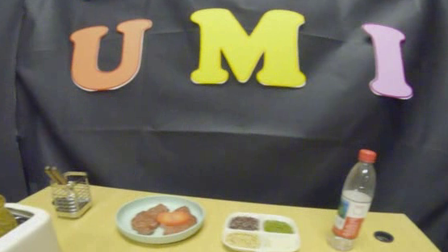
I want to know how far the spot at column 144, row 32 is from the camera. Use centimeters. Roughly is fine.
About 85 centimeters.

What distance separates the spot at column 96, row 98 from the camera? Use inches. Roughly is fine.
Approximately 34 inches.

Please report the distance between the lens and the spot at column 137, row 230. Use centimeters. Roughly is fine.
Close to 48 centimeters.

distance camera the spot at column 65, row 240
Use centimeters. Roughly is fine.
Maybe 42 centimeters.

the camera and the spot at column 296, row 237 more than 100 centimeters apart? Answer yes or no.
No

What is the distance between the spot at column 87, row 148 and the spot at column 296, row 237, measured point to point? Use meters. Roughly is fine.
Close to 0.77 meters.

